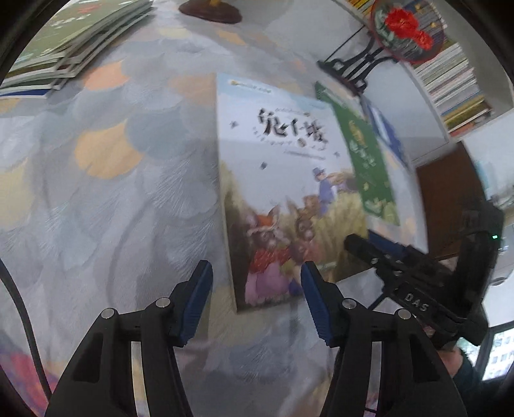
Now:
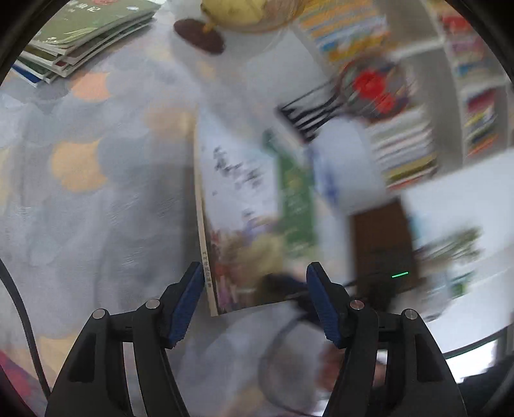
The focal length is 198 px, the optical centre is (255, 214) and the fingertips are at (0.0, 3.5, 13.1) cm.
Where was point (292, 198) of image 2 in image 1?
[363, 149]
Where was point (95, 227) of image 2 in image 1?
[134, 212]
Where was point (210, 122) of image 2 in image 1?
[251, 81]
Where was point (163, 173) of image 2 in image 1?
[208, 138]
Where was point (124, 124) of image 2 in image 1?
[152, 99]
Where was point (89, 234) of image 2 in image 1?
[127, 222]
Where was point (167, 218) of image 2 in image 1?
[221, 188]
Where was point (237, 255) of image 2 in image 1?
[310, 225]
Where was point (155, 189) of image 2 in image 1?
[203, 156]
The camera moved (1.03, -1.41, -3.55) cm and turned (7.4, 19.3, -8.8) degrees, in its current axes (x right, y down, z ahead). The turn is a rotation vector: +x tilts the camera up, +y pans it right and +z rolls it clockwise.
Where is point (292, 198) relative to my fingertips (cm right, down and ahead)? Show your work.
Same point in image 1: (363, 149)
Lens distortion: too large to triangulate
Depth by eye ≈ 37.2 cm
Right of the camera ≈ 7.2 cm
Down from the camera ≈ -3.0 cm
Offset = (right, down, depth) - fingertips = (7.2, -3.0, 37.2) - (0.0, 3.5, 13.1) = (7.2, -6.5, 24.1) cm
Is that point where the fingertips would close? no
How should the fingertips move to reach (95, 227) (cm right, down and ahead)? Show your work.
Same point in image 1: (134, 212)
Lens distortion: too large to triangulate
Depth by eye ≈ 12.1 cm
Right of the camera ≈ -12.9 cm
Down from the camera ≈ 1.0 cm
Offset = (right, down, depth) - fingertips = (-12.9, 1.0, 12.1) - (0.0, 3.5, 13.1) = (-12.9, -2.5, -1.0) cm
Is that point where the fingertips would close? no
